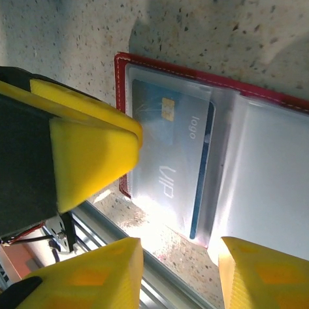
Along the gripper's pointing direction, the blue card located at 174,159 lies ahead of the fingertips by 5.7 centimetres.
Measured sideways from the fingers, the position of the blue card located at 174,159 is 0.3 centimetres to the left.
